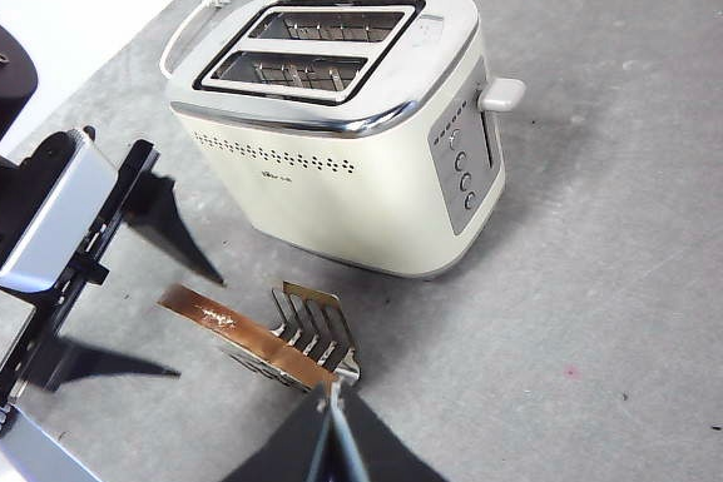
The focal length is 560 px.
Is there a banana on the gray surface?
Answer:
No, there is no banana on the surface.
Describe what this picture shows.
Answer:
A cream-colored two-slot toaster stands on a gray surface near a small slotted rack with a brown piece, with black gripper parts at the left and bottom edges.
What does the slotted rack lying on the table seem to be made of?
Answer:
Metal, with a brown wood-like part
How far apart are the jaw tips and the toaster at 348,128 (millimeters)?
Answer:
269
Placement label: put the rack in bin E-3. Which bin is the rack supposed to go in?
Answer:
Bin E-3
